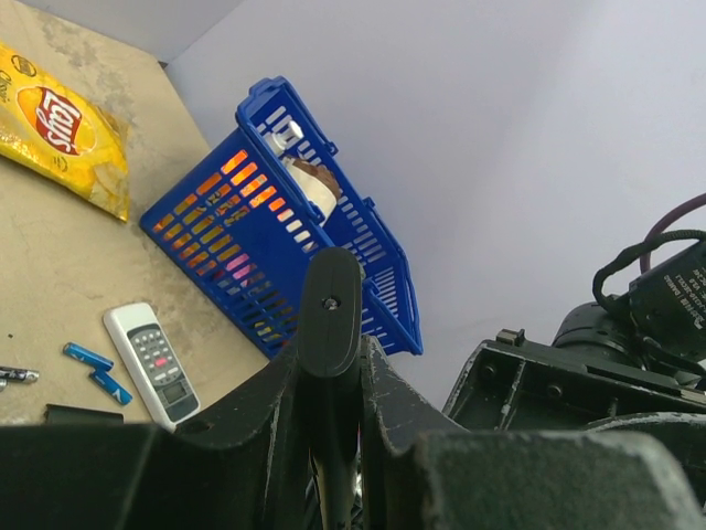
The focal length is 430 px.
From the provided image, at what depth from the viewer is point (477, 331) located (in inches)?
32.56

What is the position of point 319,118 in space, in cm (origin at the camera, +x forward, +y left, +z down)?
(80.7, 7.7, -28.1)

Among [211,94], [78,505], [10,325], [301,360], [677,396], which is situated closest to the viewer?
[78,505]

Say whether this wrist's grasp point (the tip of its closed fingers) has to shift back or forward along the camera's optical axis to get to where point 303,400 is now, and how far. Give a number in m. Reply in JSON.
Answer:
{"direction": "back", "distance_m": 0.052}

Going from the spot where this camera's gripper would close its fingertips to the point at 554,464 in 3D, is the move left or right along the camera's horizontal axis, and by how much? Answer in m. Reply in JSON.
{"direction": "right", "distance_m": 0.023}

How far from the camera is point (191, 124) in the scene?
2.572 ft

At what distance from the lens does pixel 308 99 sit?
31.66 inches

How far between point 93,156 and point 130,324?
204 millimetres

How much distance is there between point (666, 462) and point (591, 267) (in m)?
0.824

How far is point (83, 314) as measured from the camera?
1.333ft

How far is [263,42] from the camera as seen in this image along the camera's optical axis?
2.621 ft

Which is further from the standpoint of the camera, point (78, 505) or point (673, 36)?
point (673, 36)

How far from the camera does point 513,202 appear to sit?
0.766m

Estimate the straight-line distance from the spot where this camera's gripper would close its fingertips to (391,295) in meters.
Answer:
0.607

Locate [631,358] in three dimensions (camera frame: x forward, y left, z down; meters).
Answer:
(0.237, -0.151, 0.050)

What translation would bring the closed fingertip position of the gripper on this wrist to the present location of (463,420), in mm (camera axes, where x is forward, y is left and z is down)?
(42, -54, 43)

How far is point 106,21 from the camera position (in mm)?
654

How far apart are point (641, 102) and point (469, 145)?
278 millimetres

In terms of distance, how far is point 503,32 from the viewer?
2.344 ft

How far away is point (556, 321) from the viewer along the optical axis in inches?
31.14

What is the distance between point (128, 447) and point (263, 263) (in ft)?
1.717

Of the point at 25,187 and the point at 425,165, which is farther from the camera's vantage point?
the point at 425,165

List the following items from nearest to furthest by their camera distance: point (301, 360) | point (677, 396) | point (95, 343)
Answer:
point (301, 360) < point (677, 396) < point (95, 343)

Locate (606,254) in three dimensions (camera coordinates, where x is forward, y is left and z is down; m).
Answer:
(0.751, -0.433, -0.025)

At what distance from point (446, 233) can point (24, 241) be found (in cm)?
62.5

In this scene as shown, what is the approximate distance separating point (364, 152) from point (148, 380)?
549 mm

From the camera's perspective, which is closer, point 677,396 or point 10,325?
point 677,396
